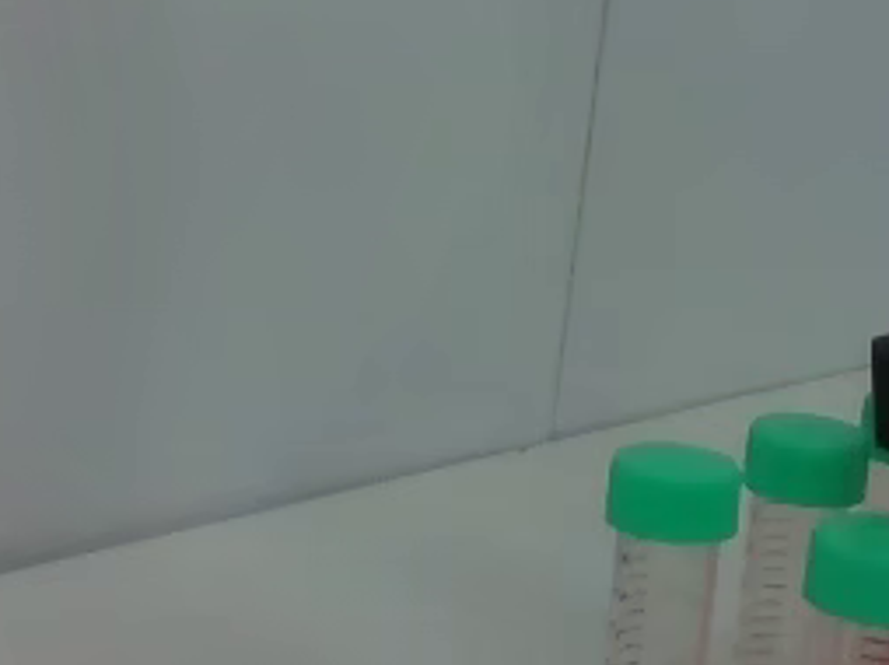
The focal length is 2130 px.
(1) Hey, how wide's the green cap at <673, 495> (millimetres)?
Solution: About 21 mm, judging by the image.
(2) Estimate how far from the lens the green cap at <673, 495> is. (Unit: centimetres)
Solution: Roughly 33.0 cm from the viewpoint.
